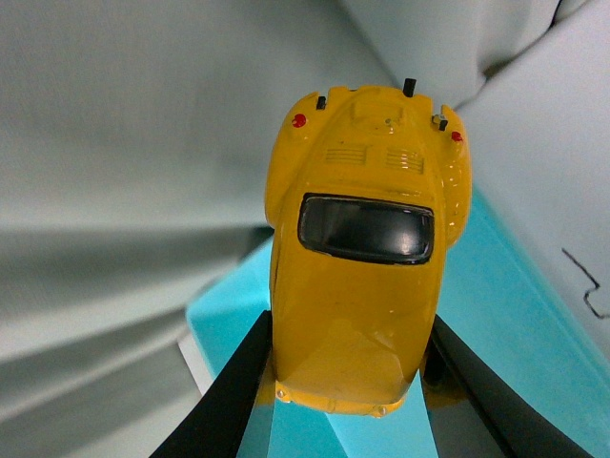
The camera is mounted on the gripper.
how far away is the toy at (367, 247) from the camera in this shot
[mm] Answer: 74 millimeters
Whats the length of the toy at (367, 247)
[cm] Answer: 7.4 centimeters
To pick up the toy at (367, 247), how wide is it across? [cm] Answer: 3.5 centimeters
